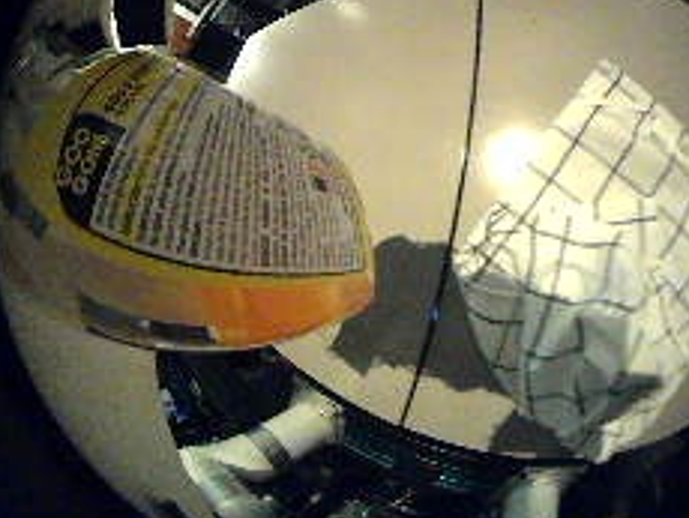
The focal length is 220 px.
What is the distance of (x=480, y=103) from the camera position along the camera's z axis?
0.196m

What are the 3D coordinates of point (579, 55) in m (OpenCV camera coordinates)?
(0.294, -0.239, 0.097)

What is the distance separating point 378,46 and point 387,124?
17.3 cm

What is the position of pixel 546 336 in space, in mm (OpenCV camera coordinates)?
(166, 83, 149)

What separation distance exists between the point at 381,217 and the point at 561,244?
0.694 ft

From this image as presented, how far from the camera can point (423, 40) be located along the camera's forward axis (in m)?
0.224

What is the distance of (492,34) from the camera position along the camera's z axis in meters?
0.163

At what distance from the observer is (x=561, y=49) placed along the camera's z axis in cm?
11.1

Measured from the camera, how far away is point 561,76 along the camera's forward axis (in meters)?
0.125

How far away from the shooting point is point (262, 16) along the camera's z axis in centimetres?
104.8

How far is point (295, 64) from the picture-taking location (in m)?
0.406

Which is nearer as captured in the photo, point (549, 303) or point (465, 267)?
point (549, 303)

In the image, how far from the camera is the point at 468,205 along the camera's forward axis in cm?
22.4

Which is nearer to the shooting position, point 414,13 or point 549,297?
point 549,297

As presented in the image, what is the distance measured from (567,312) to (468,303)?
0.098 metres

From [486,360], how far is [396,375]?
11.6 centimetres

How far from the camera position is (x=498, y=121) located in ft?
0.617

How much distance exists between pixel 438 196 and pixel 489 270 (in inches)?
4.09

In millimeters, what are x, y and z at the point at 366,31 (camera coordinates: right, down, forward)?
(18, -422, 285)

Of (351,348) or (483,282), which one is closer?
(483,282)

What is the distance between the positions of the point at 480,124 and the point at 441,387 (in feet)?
1.101
